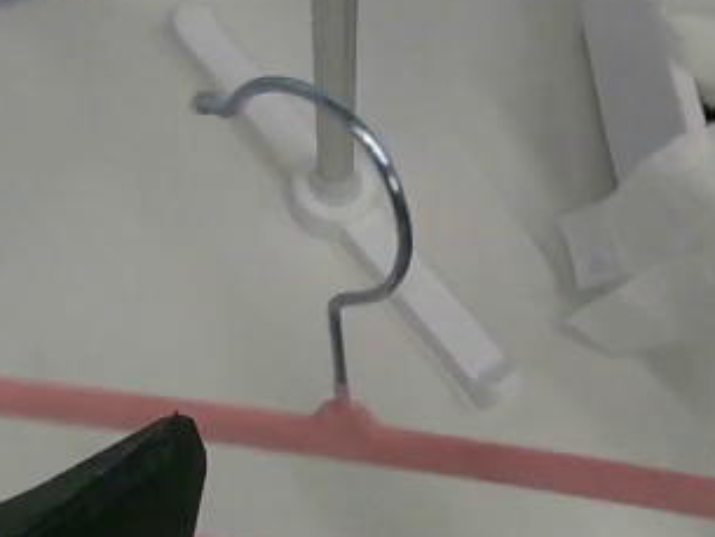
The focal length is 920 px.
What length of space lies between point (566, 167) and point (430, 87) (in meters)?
0.13

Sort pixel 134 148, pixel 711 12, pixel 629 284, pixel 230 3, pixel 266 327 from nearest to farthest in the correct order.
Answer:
pixel 711 12, pixel 629 284, pixel 266 327, pixel 134 148, pixel 230 3

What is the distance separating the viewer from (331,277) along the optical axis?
64.3 cm

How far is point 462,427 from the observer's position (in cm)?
59.5

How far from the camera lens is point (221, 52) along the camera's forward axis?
0.71 metres

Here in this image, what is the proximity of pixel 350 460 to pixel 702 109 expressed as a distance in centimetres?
31.0

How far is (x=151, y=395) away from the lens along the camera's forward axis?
58.9 cm

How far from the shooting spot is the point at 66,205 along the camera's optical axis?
0.65 meters

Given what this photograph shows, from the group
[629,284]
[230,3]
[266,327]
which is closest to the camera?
[629,284]

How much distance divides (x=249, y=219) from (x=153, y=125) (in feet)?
0.34

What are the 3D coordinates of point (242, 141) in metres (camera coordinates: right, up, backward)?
(-0.082, 0.091, -0.693)

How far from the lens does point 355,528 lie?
1.823ft

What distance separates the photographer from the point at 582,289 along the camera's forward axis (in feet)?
2.16

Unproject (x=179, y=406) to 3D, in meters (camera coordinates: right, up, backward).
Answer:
(-0.110, -0.087, -0.587)

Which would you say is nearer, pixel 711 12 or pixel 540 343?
pixel 711 12

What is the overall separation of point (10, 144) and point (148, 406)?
0.22 m

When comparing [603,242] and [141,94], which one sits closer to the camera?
[603,242]

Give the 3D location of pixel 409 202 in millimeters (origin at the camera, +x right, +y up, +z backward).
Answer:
(39, 48, -681)

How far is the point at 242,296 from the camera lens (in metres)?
0.63

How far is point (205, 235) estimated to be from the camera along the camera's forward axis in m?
0.65

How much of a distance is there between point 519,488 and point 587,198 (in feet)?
0.80

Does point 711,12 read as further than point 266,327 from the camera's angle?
No

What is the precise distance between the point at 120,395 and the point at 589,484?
305mm
